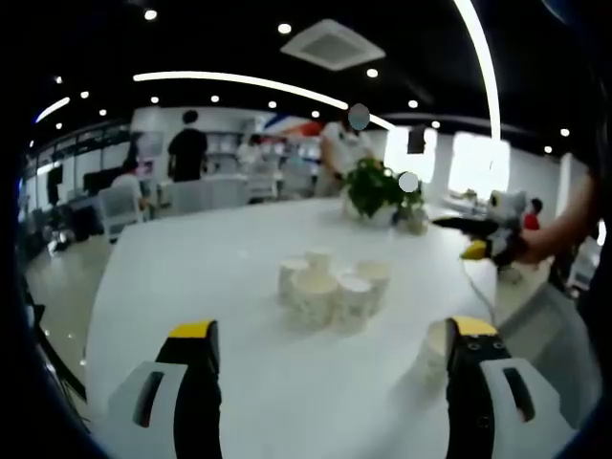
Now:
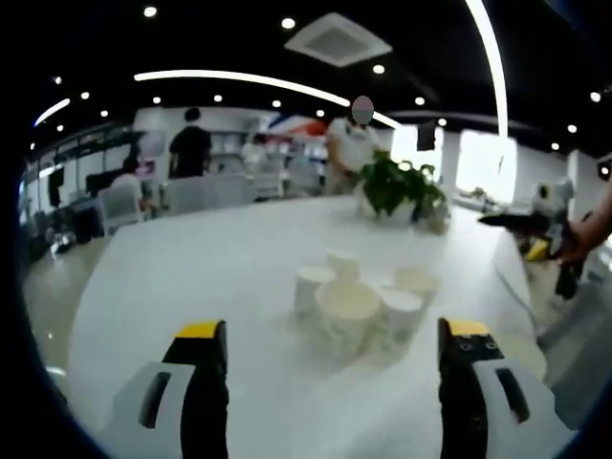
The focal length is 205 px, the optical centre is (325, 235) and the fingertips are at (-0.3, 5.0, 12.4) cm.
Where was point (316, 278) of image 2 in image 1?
[294, 267]
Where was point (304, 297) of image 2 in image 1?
[285, 282]
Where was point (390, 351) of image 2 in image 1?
[345, 321]
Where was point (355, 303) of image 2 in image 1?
[319, 284]
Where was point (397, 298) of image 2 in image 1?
[351, 282]
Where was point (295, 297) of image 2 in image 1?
[278, 282]
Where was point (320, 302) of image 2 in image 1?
[295, 284]
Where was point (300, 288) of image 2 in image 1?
[282, 274]
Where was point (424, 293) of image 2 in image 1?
[378, 280]
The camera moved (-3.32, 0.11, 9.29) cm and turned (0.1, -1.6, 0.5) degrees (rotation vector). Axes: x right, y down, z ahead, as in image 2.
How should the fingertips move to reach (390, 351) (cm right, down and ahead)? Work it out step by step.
In image 1: (345, 321)
Lens distortion: too large to triangulate
Depth ≈ 21.8 cm
Right of the camera ≈ 8.2 cm
Down from the camera ≈ 14.7 cm
Offset = (right, down, depth) - fingertips = (8.2, 14.7, 21.8) - (-0.3, 5.0, 12.4) = (8.5, 9.7, 9.4) cm
Is that point where the fingertips would close? no
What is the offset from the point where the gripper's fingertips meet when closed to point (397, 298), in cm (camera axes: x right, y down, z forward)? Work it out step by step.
In image 1: (351, 282)
Lens distortion: too large to triangulate
Depth ≈ 22.0 cm
Right of the camera ≈ 8.3 cm
Down from the camera ≈ 7.4 cm
Offset = (right, down, depth) - fingertips = (8.3, 7.4, 22.0) - (-0.3, 5.0, 12.4) = (8.6, 2.4, 9.6) cm
Is that point where the fingertips would close? no
